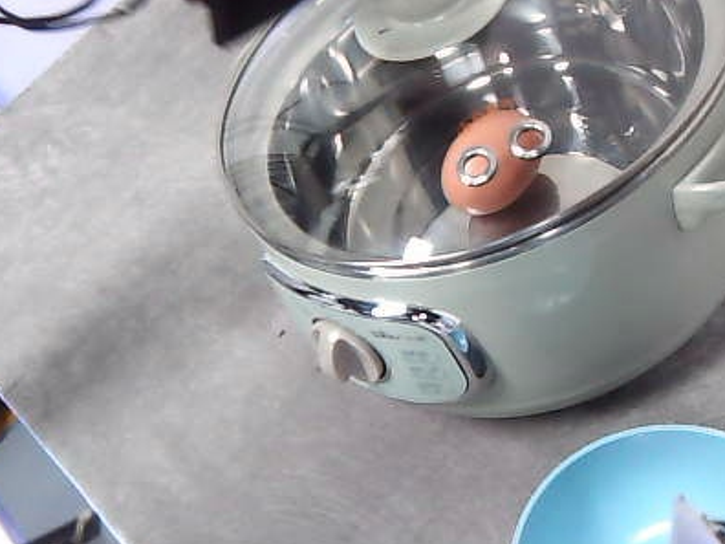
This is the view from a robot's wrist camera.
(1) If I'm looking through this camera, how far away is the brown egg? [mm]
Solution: 332 millimeters or so.
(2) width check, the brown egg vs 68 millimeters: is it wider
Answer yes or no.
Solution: No
